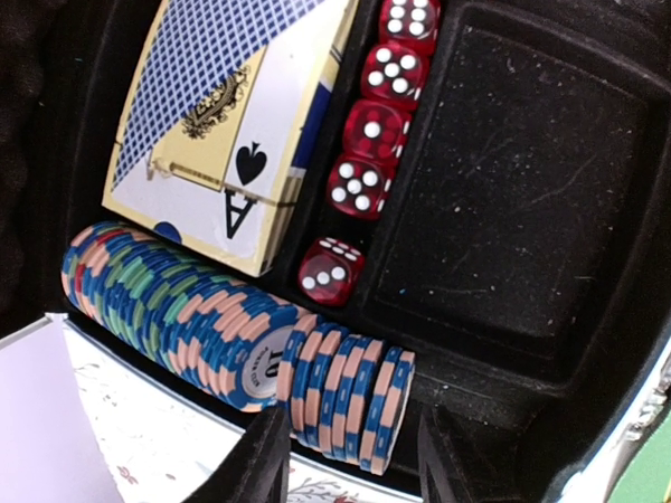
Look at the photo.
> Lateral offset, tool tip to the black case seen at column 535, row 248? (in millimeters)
55 millimeters to the right
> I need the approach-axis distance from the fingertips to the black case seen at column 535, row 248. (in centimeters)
3.4 centimeters
